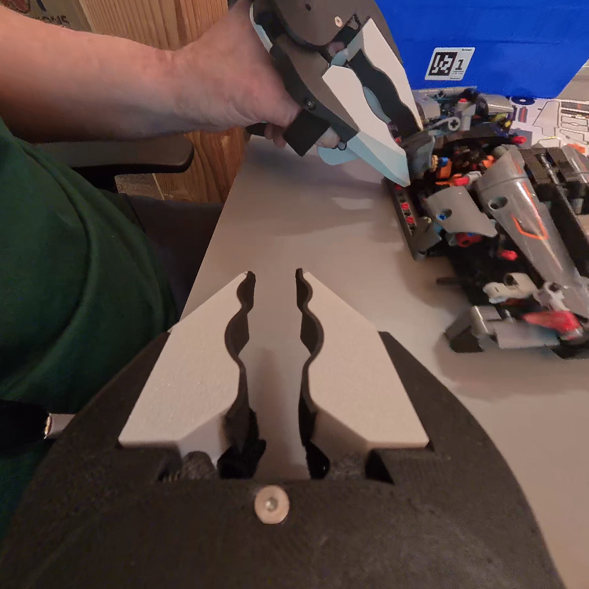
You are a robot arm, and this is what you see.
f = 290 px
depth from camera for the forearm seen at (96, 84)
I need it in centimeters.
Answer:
~22.6 cm
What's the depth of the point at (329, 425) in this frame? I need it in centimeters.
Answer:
~6.9 cm
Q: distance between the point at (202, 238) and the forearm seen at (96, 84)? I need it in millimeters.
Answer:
~154 mm
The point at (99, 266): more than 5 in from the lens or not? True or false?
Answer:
True
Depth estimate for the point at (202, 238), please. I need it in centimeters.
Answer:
~32.9 cm
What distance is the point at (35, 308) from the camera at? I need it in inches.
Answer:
~5.3 in
